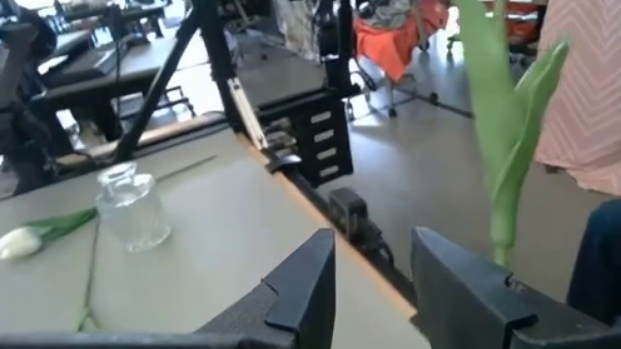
The depth of the spot at 377,29 is 263.3 cm.
The estimated distance from the cream tulip near 498,128 to the spot at 321,55 is 73.1 cm.
The range from the camera to the spot at 33,304 is 45.8 cm.
Between the cream tulip near 498,128 and the spot at 115,242, the more distant from the lens is the spot at 115,242.
From the spot at 377,29 to the spot at 337,65 it is 197.2 cm.
From the lens, the spot at 269,195 is about 57.6 cm away.
From the camera's viewpoint, the closer of the spot at 436,184 and the spot at 337,65 is the spot at 337,65.
The spot at 321,55 lies at roughly 84.0 cm from the camera.
